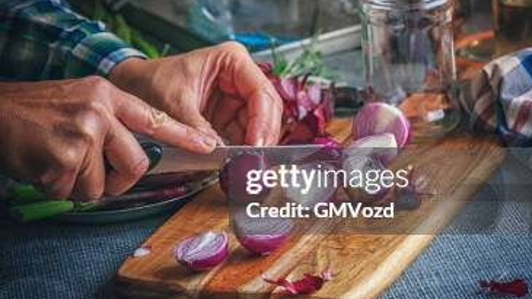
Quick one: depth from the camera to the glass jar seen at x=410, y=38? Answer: 1.55 m
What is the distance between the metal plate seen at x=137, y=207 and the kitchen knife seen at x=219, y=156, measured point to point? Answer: 0.08 m
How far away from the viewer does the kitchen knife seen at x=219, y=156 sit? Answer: 1.43 m
